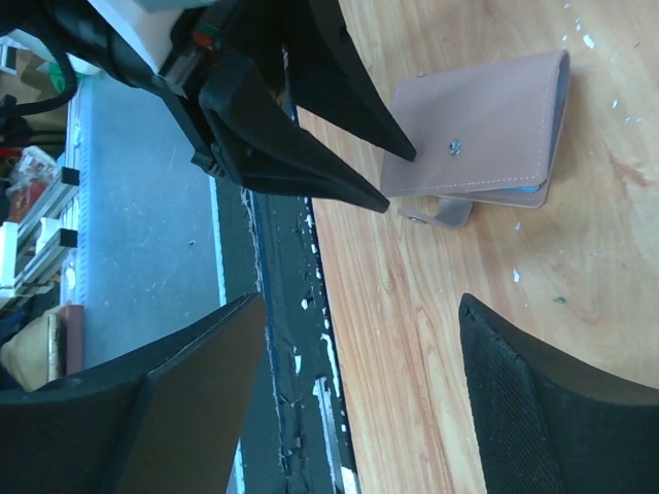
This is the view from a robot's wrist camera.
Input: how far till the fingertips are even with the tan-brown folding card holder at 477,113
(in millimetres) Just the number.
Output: 122
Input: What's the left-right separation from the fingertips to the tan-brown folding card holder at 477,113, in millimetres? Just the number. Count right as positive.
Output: 59
